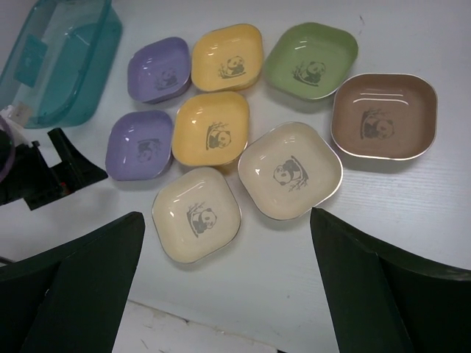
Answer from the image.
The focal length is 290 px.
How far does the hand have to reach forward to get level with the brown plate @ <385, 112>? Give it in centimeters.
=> Looks like 29.7 centimeters.
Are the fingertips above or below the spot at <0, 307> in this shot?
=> The fingertips appear above the spot at <0, 307> in the shot.
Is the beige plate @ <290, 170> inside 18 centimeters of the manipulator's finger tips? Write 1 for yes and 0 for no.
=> 0
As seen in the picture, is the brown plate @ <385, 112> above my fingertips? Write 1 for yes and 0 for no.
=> 1.
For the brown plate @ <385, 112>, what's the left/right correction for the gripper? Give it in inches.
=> Looks like 9.6 inches to the right.
